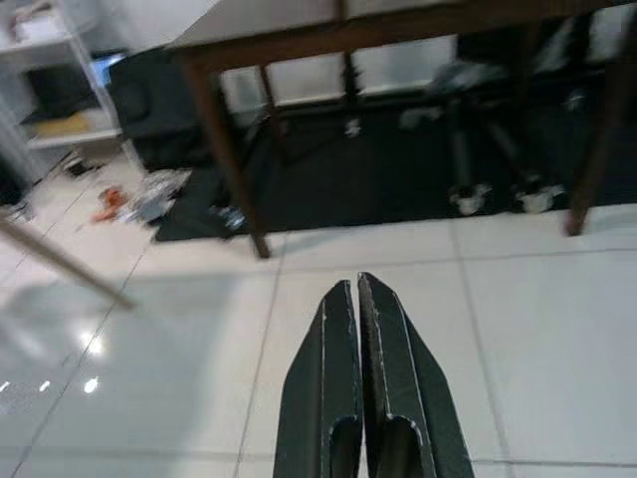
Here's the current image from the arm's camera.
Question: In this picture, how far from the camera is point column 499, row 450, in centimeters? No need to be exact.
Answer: 71 cm

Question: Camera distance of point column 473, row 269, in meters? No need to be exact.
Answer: 1.04 m

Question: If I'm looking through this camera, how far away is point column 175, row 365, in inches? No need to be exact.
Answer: 39 in

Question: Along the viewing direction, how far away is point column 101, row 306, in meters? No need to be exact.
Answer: 1.18 m

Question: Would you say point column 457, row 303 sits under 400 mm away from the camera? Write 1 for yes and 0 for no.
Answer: 0

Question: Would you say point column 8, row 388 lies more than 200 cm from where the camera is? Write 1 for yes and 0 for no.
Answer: 0

